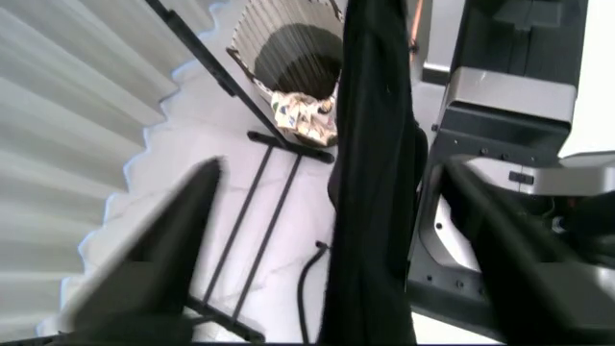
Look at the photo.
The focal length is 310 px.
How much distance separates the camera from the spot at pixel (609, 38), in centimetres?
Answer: 102.8
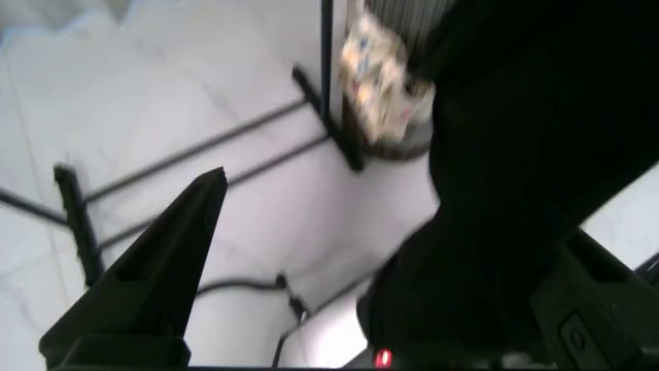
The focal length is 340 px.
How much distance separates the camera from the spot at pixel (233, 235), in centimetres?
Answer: 86.3
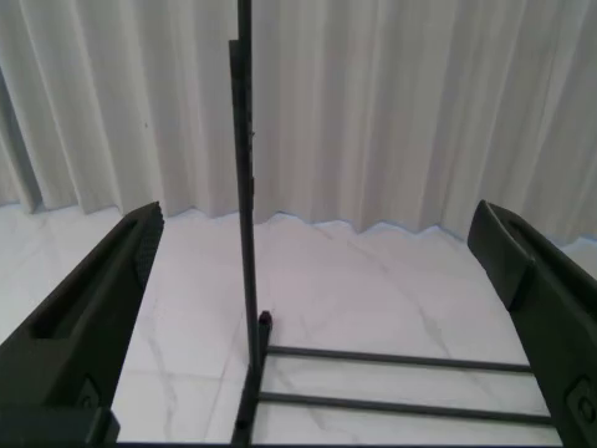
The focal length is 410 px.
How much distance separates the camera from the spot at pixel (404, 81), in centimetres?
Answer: 134.8
